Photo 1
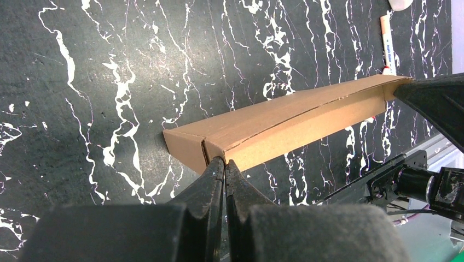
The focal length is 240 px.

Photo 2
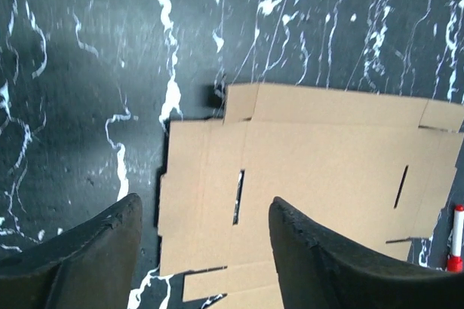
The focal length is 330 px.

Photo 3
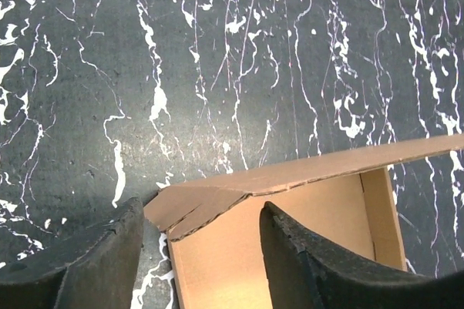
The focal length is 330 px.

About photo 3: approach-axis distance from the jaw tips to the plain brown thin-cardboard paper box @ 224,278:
0.026 metres.
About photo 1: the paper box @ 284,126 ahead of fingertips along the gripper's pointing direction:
0.037 metres.
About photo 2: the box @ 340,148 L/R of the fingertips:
Right.
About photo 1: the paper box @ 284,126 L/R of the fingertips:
Right.
